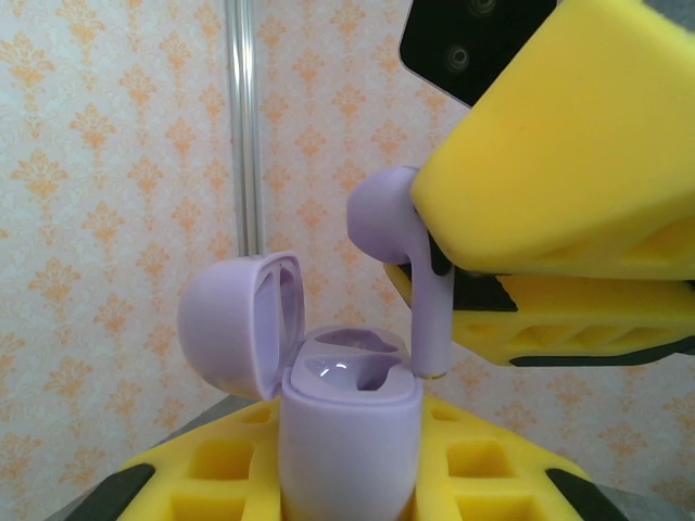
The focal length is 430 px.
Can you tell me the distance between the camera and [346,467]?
5.2cm

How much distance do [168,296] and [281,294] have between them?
0.635 m

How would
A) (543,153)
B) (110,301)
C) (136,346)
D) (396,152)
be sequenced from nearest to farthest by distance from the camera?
(543,153) < (110,301) < (136,346) < (396,152)

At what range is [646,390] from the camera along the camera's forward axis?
574 mm

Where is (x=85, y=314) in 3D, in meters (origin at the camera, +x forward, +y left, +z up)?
(0.541, 0.328, -0.067)

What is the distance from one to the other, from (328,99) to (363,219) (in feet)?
2.268

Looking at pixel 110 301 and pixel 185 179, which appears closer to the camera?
pixel 110 301

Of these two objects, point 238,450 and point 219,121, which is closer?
point 238,450

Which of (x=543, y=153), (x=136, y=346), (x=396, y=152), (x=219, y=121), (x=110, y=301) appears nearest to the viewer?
(x=543, y=153)

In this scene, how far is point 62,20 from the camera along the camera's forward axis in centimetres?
49.0

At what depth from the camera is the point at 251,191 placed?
30.35 inches

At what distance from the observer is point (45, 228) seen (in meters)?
0.489

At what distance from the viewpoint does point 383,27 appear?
2.129ft

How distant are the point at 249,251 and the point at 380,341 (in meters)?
0.733

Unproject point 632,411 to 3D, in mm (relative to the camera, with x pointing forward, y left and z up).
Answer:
(587, -403, -209)

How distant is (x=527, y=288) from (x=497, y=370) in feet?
2.116

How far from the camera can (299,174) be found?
75.0 cm

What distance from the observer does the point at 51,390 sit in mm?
509

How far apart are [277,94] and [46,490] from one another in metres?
0.659

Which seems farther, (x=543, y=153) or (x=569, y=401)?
(x=569, y=401)

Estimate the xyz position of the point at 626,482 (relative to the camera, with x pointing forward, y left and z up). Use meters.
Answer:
(0.605, -0.406, -0.316)

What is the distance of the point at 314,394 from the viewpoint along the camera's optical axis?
5.4 centimetres

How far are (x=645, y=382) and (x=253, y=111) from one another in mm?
737
